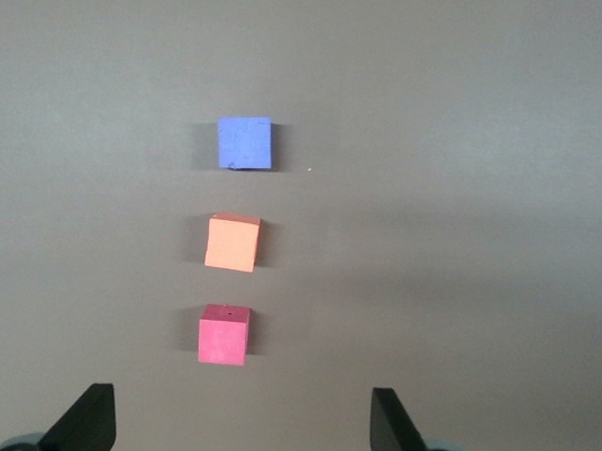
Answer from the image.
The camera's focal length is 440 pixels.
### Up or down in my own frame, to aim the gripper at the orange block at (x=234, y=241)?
up

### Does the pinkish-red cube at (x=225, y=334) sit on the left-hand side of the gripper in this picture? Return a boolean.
True

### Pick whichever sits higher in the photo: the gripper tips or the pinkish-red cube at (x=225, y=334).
The pinkish-red cube at (x=225, y=334)

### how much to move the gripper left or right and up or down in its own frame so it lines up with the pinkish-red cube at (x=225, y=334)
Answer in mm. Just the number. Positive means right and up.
[-49, -83]

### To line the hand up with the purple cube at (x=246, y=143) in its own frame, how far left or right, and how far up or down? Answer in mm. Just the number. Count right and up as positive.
[-19, 155]

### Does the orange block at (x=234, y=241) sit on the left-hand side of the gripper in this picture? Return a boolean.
True

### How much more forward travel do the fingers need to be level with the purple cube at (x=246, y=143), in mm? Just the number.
363

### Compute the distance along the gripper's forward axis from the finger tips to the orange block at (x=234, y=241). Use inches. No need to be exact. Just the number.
15

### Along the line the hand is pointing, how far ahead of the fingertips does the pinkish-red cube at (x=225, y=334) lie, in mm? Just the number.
386

